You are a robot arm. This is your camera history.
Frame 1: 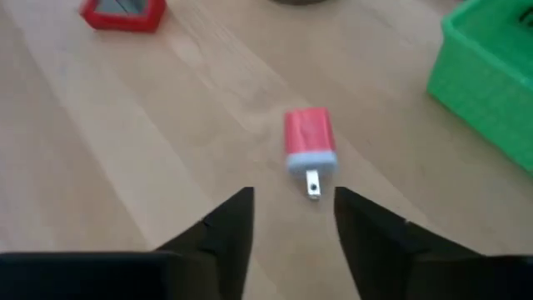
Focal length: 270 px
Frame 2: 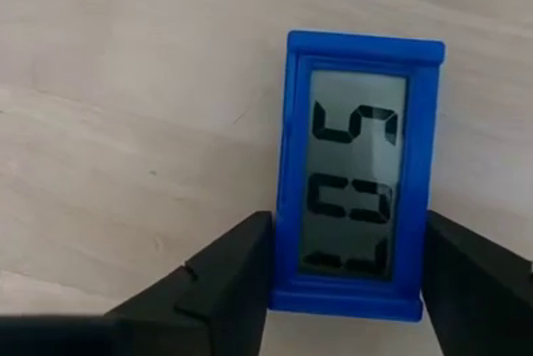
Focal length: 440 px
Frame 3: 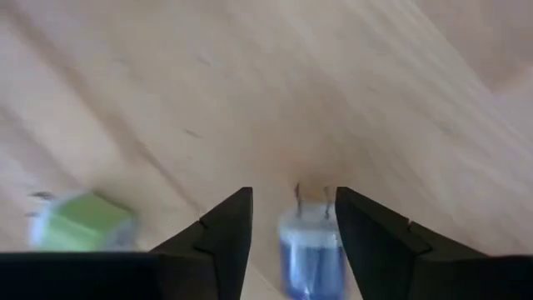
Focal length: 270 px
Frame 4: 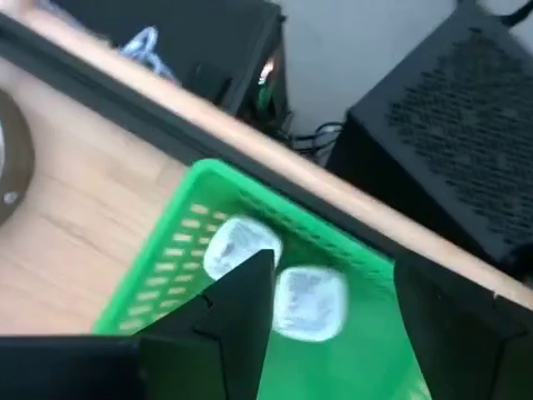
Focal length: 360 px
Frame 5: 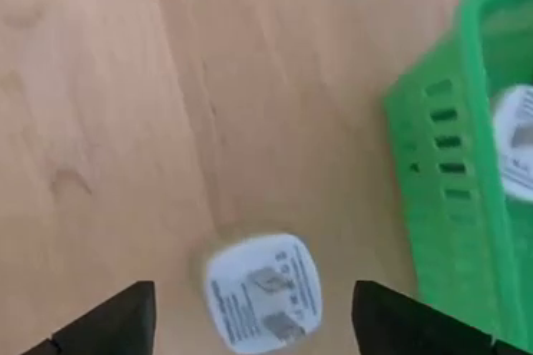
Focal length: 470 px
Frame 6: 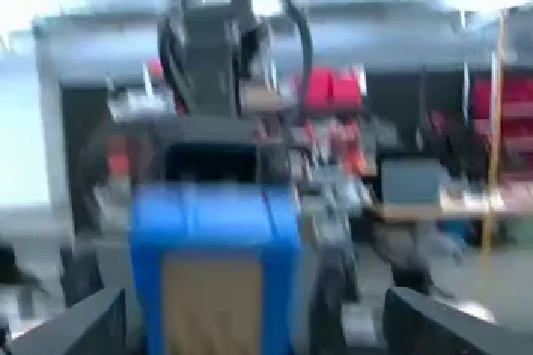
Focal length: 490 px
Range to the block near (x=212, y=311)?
~10.6 cm

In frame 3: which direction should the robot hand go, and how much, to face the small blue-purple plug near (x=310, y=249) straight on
0.7 cm to the right; 2.4 cm down

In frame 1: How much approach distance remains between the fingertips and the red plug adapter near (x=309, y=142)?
~4.7 cm

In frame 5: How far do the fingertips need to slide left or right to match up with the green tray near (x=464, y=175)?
5.3 cm to the right

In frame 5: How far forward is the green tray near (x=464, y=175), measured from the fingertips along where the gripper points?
~1.6 cm

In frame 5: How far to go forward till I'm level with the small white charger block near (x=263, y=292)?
~1.1 cm

